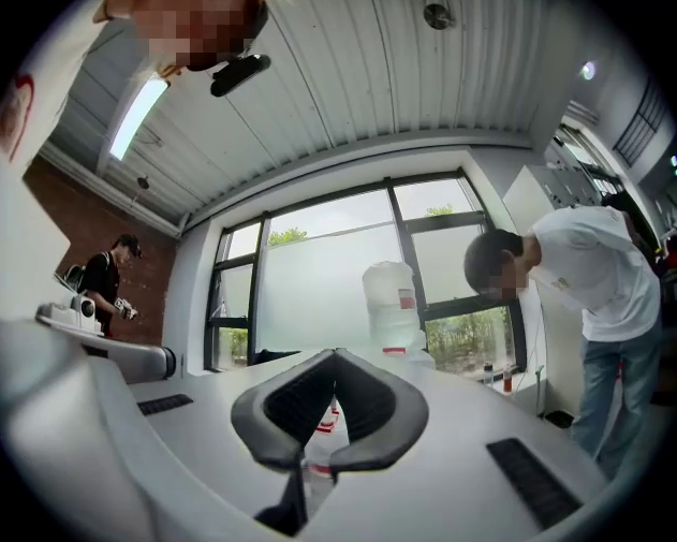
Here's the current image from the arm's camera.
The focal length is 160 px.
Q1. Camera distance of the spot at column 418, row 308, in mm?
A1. approx. 1235 mm

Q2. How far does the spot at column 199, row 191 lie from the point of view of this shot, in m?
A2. approx. 1.935 m

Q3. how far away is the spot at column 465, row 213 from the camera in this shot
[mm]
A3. approx. 1325 mm

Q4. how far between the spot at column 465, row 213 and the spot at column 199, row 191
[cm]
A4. approx. 357.4 cm

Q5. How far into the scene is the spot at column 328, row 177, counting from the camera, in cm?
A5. approx. 169.5 cm

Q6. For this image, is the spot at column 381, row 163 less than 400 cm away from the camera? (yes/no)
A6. yes

